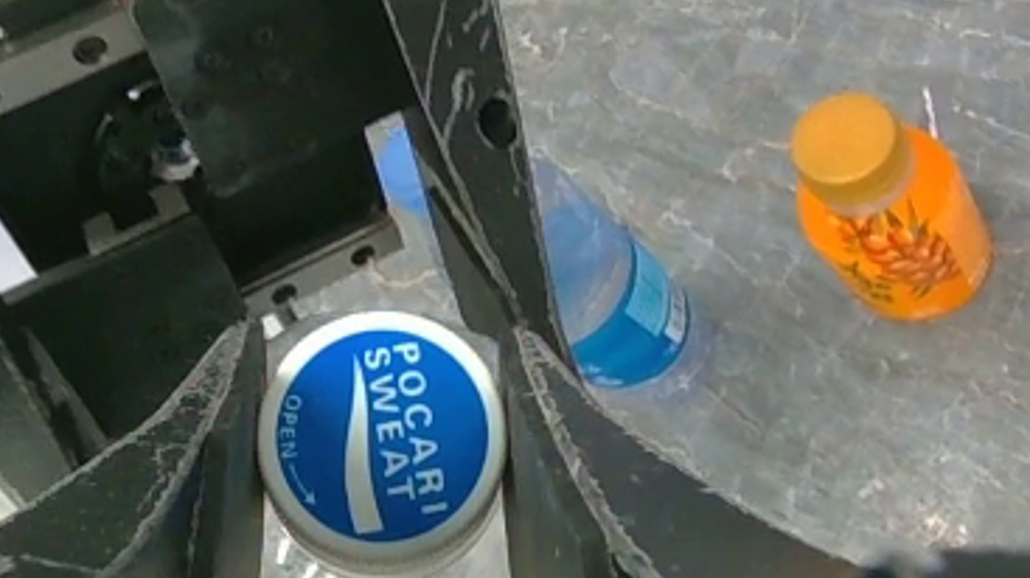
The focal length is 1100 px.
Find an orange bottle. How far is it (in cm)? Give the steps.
Location: (888, 220)
Edge pixels: (813, 243), (961, 169)
Size in pixels = sqrt((961 - 813)^2 + (243 - 169)^2) = 165 px
True size: about 6.1 cm
Distance from the camera = focal length * true size / size in pixels = 1100 * 6.1 / 165 = 40.7 cm
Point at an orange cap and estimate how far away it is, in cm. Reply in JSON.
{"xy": [846, 136], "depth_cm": 40.3}
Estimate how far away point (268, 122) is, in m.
0.203
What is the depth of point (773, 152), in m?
0.552
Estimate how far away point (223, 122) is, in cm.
19.9
